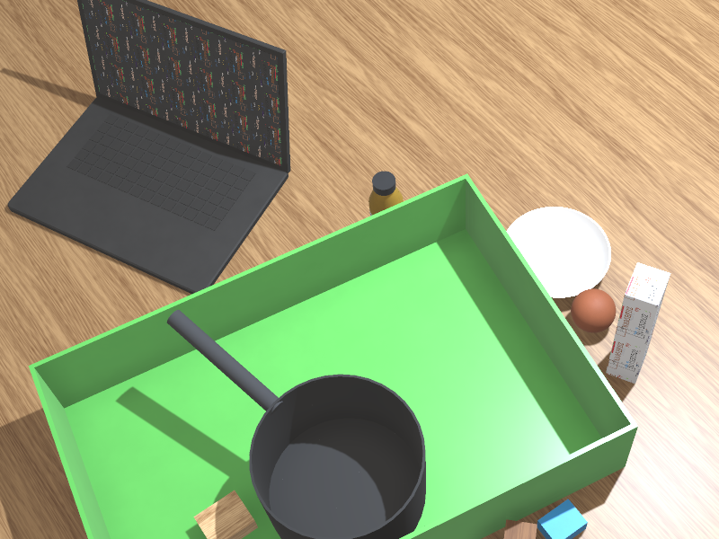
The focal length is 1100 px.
How far does the pot located at (x=329, y=452) sit from the laptop located at (x=166, y=144)? Use m. Reply in plain English.
The laptop located at (x=166, y=144) and the pot located at (x=329, y=452) are 0.56 meters apart.
Can you tell how far the laptop located at (x=166, y=144) is from the camera? Use m. Reply in plain English.
From the look of it, the laptop located at (x=166, y=144) is 1.64 meters from the camera.
Using depth, how far is the block located at (x=226, y=519) from the ball located at (x=593, y=311)? Use m. Reply in plain English.
The real-world distance between the block located at (x=226, y=519) and the ball located at (x=593, y=311) is approximately 0.52 meters.
What depth would a depth sensor at the camera report for the ball located at (x=593, y=311)? Use m. Reply in plain English.
Relative to the camera, the ball located at (x=593, y=311) sits at a depth of 1.38 meters.
What's the depth to the pot located at (x=329, y=452)? Use m. Reply in plain English.
Relative to the camera, the pot located at (x=329, y=452) sits at a depth of 1.36 meters.
Check if the block located at (x=226, y=519) is closer to camera than pixel (x=174, y=66). (yes/no)
Yes
Please give distance of pixel (x=174, y=66) from pixel (x=591, y=399). Use m. Reply in plain English.
The distance from pixel (x=174, y=66) to pixel (x=591, y=399) is 0.74 meters.
